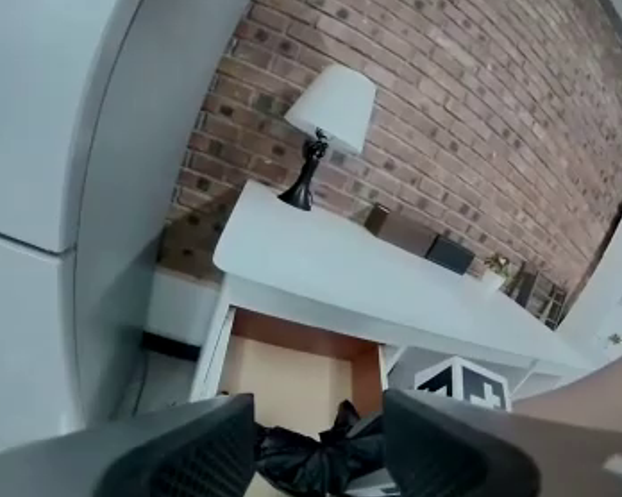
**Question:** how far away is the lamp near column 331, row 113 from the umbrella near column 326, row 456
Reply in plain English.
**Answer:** The distance is about 63.3 cm.

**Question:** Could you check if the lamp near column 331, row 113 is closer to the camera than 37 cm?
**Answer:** no

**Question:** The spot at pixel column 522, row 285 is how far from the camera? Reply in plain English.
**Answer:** I'd estimate 113.2 cm.

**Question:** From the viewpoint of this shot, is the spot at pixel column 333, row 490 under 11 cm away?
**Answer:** no

